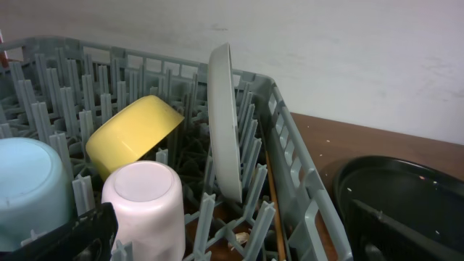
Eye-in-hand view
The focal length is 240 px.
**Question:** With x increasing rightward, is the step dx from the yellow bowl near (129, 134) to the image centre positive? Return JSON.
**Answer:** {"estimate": "yes"}

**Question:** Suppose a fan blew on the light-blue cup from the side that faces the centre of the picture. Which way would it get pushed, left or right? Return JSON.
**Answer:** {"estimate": "left"}

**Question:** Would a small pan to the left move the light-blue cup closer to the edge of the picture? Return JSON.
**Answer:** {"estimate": "no"}

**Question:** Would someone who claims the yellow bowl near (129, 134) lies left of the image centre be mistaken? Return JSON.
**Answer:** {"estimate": "no"}

